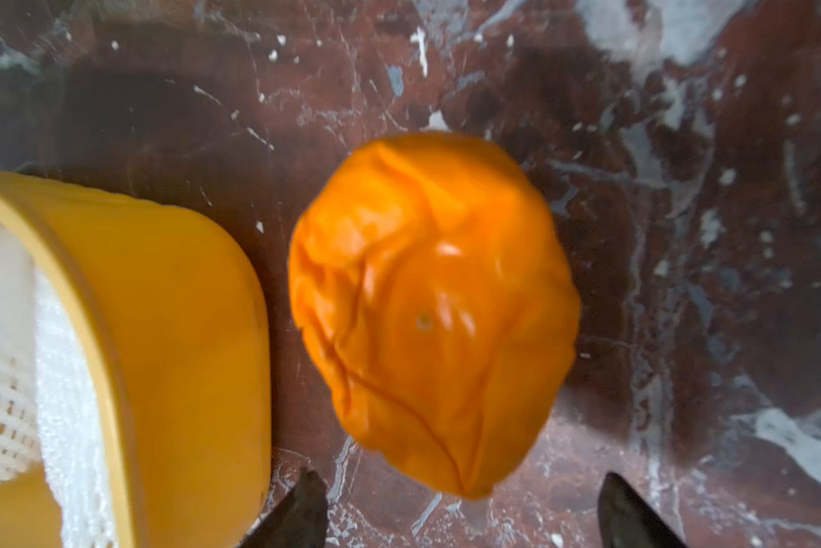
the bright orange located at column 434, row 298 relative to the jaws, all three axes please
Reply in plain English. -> Using the gripper's own axes, the move from the fingertips to the bright orange located at column 434, row 298 is 0.5 centimeters left, 5.0 centimeters up and 0.3 centimeters forward.
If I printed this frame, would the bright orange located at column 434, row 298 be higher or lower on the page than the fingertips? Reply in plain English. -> The bright orange located at column 434, row 298 is higher in the frame.
